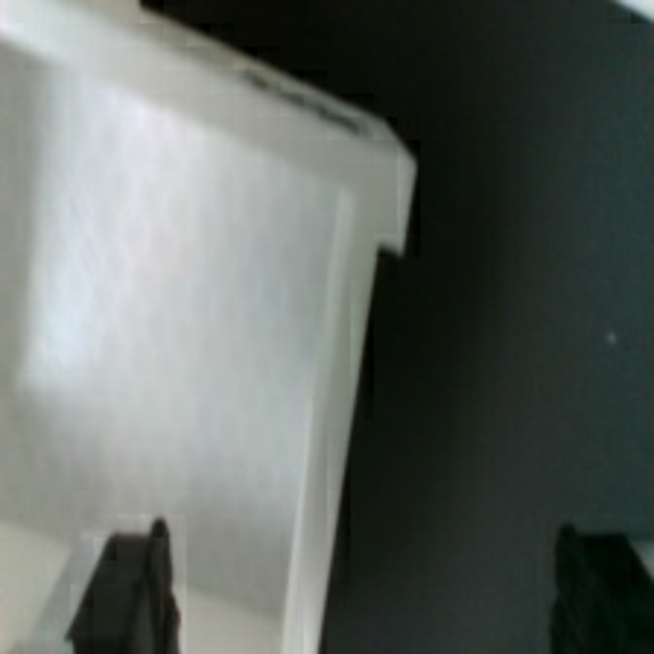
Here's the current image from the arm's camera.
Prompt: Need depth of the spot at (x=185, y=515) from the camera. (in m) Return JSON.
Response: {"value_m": 0.128}

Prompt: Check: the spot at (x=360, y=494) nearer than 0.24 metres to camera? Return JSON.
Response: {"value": true}

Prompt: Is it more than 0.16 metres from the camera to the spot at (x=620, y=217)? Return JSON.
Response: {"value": false}

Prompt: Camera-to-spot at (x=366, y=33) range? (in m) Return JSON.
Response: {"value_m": 0.107}

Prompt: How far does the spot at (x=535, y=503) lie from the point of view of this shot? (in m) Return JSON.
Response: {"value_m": 0.128}

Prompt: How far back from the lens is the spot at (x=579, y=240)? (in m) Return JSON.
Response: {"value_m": 0.116}

